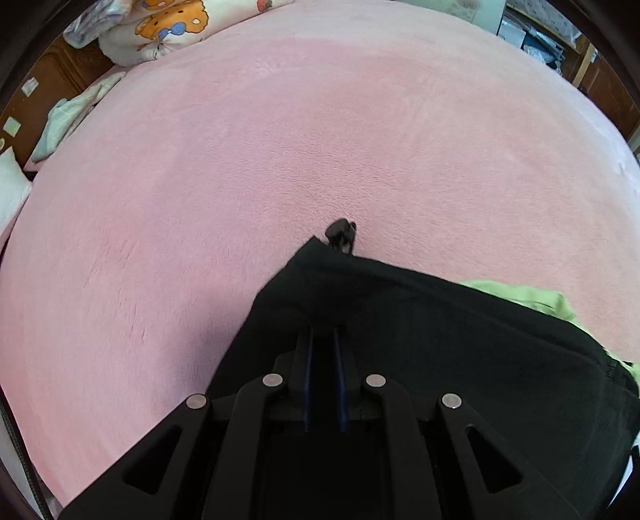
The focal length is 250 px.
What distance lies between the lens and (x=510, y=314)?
0.382 feet

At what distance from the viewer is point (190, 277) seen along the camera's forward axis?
0.469 feet

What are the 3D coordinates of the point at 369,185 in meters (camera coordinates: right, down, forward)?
(0.033, -0.056, 0.153)

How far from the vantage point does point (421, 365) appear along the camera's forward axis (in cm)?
11.6

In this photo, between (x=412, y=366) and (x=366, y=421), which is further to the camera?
(x=412, y=366)

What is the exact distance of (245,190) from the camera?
0.517ft

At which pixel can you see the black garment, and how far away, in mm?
(459, 360), 117 mm

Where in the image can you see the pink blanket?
[279,159]

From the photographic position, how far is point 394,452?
4.8 centimetres

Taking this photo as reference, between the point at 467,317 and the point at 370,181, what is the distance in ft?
0.343

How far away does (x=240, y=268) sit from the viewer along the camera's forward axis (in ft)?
0.468

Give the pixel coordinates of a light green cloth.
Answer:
(527, 294)

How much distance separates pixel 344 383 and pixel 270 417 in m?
0.028

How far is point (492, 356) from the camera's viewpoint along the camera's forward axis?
11.6 cm

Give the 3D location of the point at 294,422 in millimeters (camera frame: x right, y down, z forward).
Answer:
(-7, 47, 66)

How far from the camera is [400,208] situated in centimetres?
14.8

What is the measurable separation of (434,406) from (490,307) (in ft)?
0.274

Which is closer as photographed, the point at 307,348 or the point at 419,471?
the point at 419,471

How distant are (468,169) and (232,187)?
17.8 cm

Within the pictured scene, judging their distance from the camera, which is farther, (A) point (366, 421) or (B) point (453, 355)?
(B) point (453, 355)
